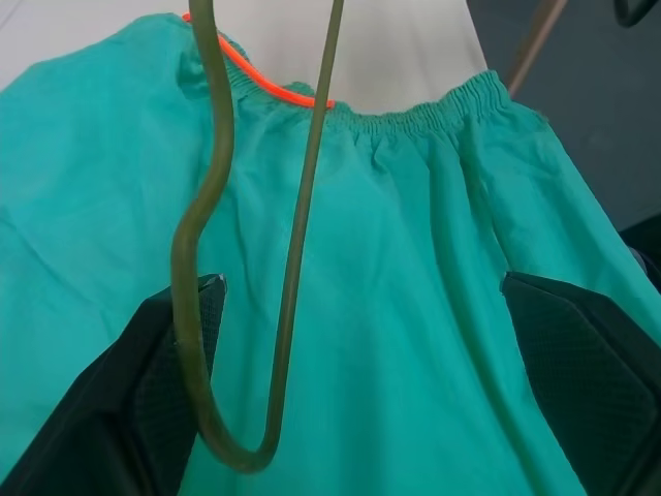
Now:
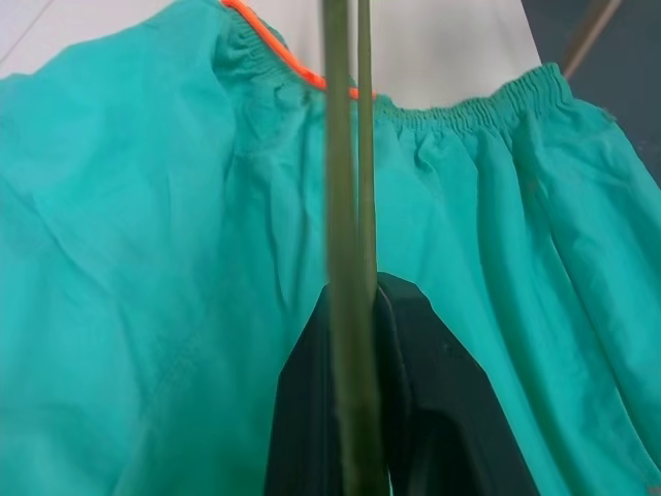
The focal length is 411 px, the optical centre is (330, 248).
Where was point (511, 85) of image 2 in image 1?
[456, 91]
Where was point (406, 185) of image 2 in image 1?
[362, 187]
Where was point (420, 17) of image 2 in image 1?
[374, 25]
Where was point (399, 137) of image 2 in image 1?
[356, 142]
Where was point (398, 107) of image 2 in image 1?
[355, 113]
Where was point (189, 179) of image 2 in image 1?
[160, 189]
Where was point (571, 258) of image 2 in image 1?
[510, 247]
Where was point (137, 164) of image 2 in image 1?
[110, 177]
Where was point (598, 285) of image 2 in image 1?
[533, 270]
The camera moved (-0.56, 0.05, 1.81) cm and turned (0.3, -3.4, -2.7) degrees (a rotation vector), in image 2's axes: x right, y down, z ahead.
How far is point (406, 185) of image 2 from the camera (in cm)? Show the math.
Same point in image 1: (362, 187)
Lens distortion: small
With the camera's turn undone = (362, 187) rotated by (-0.3, 3.4, 2.7) degrees = (389, 191)
Disparity in x = 389 - 406 = -17 px
Pixels from centre = 389 - 330 = 59 px
Depth = (focal length · move right - pixels from centre · move ahead) / disparity = (411 · (-0.56) - 59 · 1.81) / (-17) = (-230.16 - 106.79) / (-17) = -336.95 / (-17) = 19.8 cm
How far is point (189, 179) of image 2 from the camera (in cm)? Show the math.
Same point in image 1: (160, 189)
Lens distortion: small
With the camera's turn undone = (160, 189) rotated by (-0.3, 3.4, 2.7) degrees = (191, 185)
Disparity in y = 185 - 179 = 6 px, too small to triangulate
Estimated depth ≈ 19.5 cm
